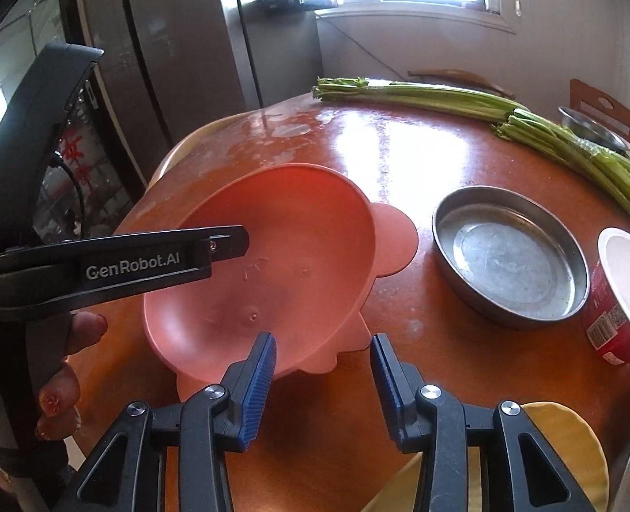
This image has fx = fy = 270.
What's the depth of the spot at pixel 295,348 in this frame, in centimetres? ~13.6 centimeters
Distance of the spot at pixel 482,276 from the lens, in centimetres? ~16.6 centimeters
camera to the spot at pixel 308,211 distance pls
Use centimetres. ~18.2 centimeters
